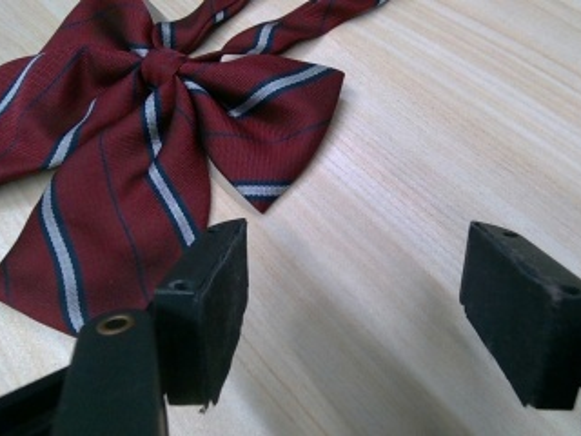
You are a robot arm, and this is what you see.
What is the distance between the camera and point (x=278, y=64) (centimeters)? 13.9 centimeters
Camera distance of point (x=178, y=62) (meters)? 0.150 meters
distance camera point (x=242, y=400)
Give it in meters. 0.115 meters
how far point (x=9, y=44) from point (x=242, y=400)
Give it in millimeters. 185 millimeters
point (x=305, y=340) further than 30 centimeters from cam no
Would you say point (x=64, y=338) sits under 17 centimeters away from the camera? yes
